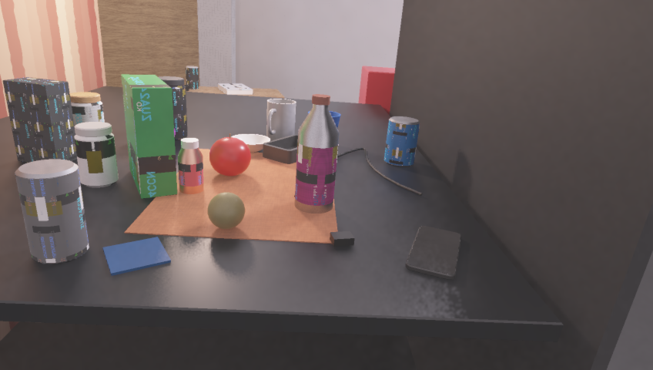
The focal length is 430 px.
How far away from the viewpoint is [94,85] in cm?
169.1

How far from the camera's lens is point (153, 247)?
59.4 cm

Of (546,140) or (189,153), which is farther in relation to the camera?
(189,153)

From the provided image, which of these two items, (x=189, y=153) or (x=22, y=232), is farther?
(x=189, y=153)

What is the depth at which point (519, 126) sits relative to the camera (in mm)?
730

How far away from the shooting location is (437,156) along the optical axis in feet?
3.841

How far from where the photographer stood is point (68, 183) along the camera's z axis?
1.715ft

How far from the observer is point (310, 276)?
0.563m

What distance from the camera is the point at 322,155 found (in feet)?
2.323

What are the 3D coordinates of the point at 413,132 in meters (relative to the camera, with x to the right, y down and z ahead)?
(0.205, -0.124, 1.007)

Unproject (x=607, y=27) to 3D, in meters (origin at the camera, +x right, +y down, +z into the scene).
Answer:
(0.345, -0.194, 0.527)

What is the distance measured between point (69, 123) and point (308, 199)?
542 mm

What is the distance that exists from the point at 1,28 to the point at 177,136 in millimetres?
589

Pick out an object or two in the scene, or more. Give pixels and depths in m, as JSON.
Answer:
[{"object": "box", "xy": [150, 134], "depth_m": 0.719}, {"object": "bottle", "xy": [190, 167], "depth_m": 0.766}, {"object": "can", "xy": [401, 141], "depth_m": 1.010}, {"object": "jar", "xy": [95, 154], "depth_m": 0.758}]

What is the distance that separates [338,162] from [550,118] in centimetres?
50.3

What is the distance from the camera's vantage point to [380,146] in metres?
1.198

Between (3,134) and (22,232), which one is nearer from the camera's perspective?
(22,232)

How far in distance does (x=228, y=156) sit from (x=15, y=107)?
428mm
